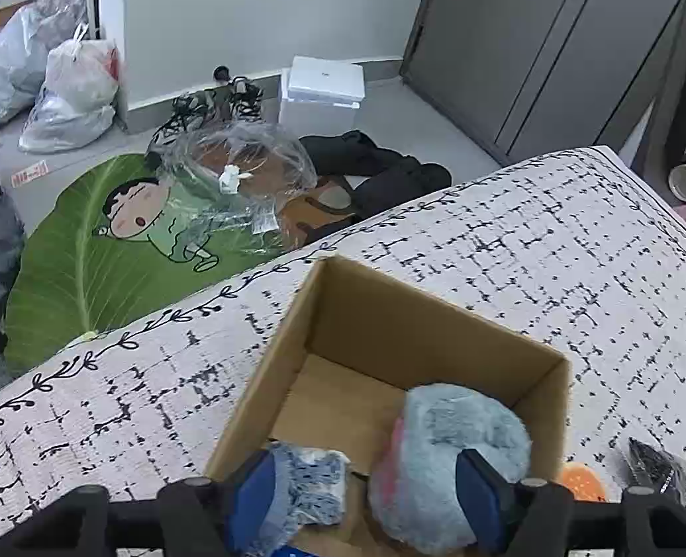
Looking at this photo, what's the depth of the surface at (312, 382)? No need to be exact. 315 mm.
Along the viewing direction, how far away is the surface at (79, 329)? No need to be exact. 796 mm.
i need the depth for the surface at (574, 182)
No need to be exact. 524 mm.
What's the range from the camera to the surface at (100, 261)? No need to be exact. 897 mm.
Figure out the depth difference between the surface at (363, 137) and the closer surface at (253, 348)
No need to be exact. 856 mm.
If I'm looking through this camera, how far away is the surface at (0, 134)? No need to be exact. 1081 mm.
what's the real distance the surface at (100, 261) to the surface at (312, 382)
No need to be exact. 750 mm.
